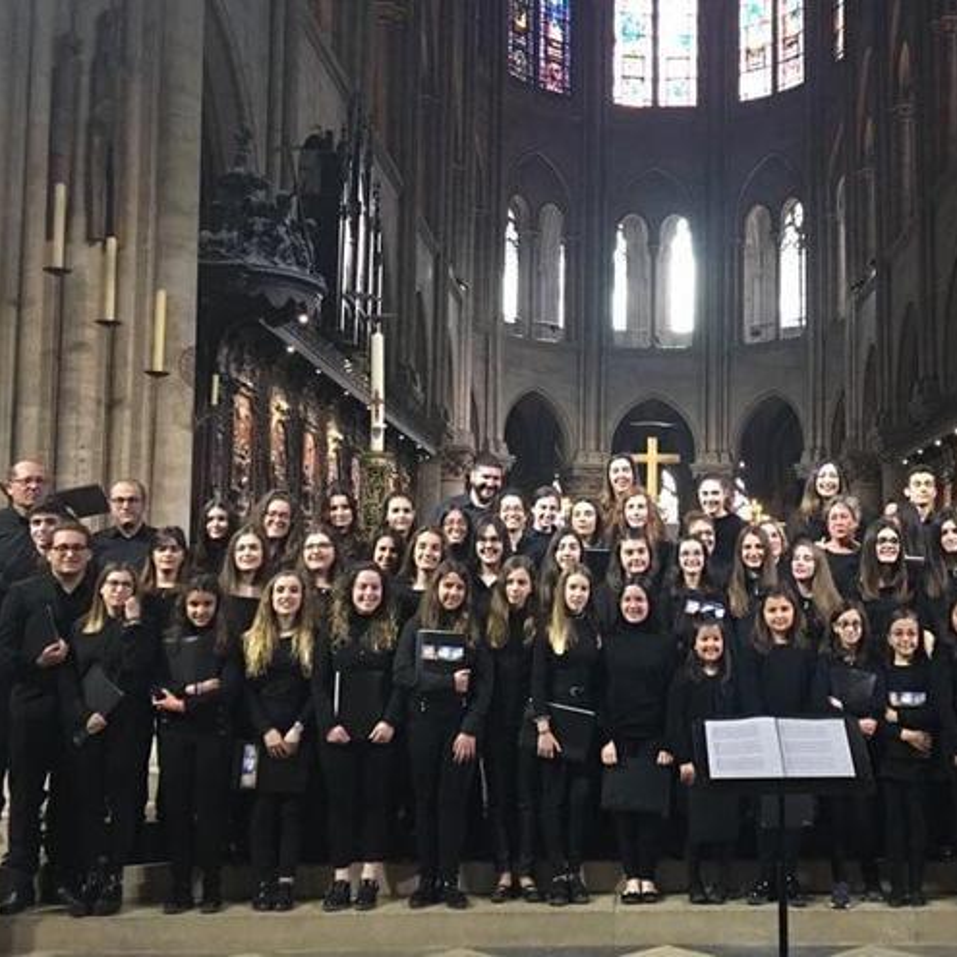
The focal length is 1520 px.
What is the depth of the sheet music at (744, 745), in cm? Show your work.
Opposite edges: (704, 748), (780, 748)
True span ≈ 28.3 cm
Span in pixels = 780 - 704 = 76 px
Distance = focal length × true span / span in pixels = 1520 × 28.3 / 76 = 566.0 cm
